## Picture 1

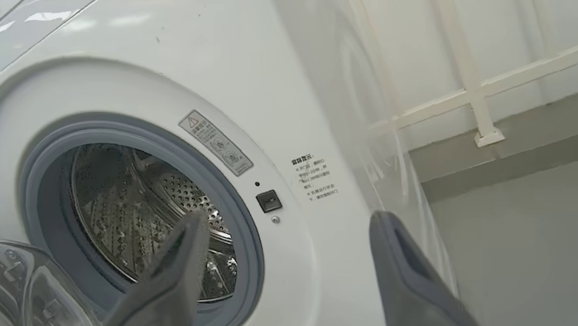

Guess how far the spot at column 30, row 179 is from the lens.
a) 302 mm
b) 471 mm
b

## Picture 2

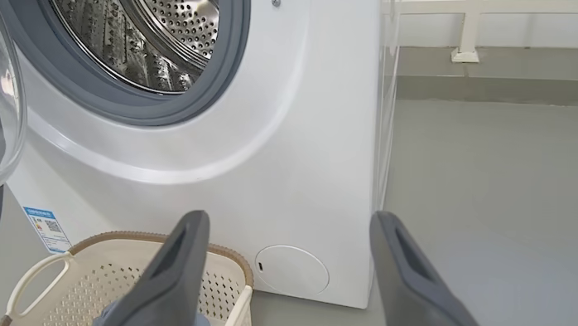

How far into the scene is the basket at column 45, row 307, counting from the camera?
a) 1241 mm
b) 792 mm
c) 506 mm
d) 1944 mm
c

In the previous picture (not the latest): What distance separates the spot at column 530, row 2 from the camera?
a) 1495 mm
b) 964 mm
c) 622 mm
b

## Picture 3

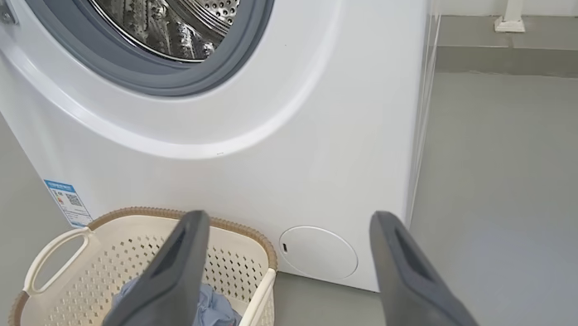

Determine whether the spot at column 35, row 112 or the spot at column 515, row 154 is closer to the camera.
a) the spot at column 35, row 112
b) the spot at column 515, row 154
a

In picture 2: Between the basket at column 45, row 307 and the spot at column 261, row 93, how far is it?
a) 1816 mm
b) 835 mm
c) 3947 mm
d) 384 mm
d

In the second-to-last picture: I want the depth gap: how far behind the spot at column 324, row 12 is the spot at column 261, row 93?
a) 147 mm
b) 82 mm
b

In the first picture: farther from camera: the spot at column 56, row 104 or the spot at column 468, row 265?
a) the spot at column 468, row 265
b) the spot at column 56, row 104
a

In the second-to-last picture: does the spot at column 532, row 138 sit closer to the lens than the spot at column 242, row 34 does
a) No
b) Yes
a

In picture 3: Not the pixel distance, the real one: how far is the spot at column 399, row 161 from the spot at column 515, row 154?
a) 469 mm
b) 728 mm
a

